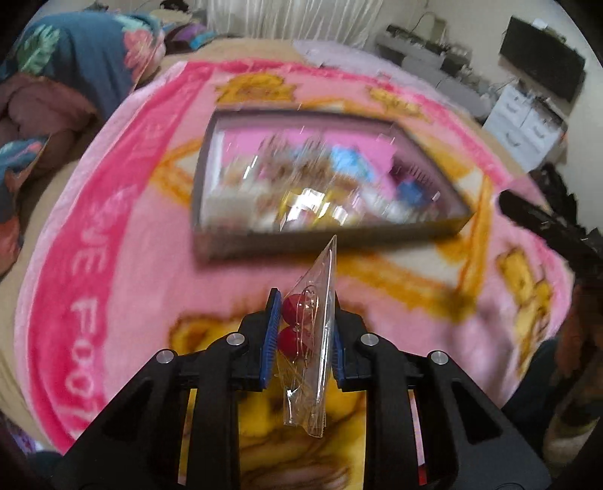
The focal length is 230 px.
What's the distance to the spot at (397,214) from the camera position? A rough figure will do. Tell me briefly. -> About 23 cm.
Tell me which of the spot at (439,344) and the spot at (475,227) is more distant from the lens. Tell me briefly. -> The spot at (475,227) is more distant.
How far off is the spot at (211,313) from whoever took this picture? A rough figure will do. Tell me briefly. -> Its depth is about 15 cm.
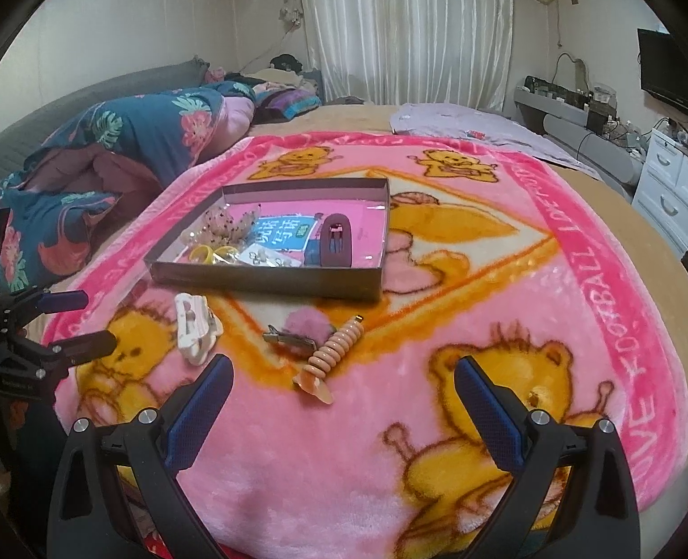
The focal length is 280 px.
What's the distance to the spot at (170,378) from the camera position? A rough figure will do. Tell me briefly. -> About 20 cm.
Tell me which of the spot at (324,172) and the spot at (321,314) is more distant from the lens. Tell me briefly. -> The spot at (324,172) is more distant.
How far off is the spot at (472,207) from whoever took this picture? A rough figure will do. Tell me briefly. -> Its depth is about 40 cm.
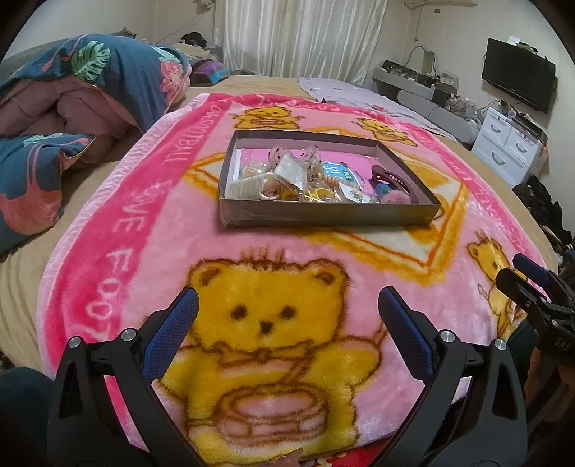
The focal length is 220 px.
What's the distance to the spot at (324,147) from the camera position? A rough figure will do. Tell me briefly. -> About 42 cm.
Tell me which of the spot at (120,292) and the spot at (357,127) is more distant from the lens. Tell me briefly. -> The spot at (357,127) is more distant.
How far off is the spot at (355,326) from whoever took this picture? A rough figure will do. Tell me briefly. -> Its depth is about 17 cm.
